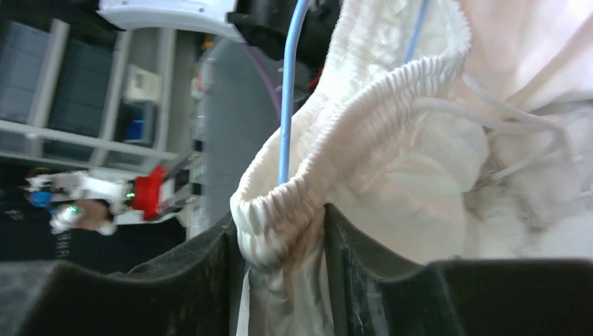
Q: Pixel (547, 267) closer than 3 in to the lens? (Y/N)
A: Y.
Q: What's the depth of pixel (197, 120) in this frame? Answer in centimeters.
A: Maybe 85.4 cm.
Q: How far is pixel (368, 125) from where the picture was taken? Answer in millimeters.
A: It's about 150 mm away.
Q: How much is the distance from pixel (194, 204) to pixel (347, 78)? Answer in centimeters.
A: About 66.0 cm, straight-line.
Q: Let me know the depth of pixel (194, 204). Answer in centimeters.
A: It's roughly 76.9 cm from the lens.
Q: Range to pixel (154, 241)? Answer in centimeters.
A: 102.6 cm or so.
